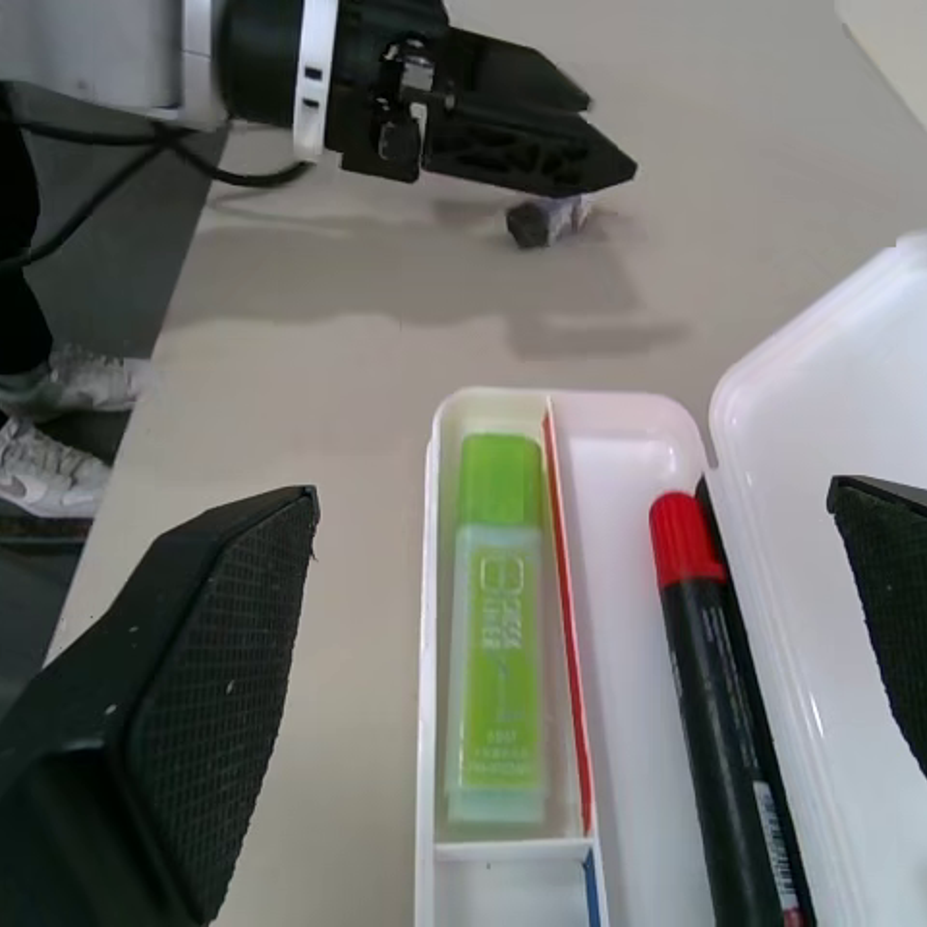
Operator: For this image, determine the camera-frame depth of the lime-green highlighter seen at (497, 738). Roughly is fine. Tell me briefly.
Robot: Roughly 18 cm from the viewpoint.
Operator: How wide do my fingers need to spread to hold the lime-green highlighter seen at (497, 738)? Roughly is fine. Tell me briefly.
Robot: Around 2 cm across.
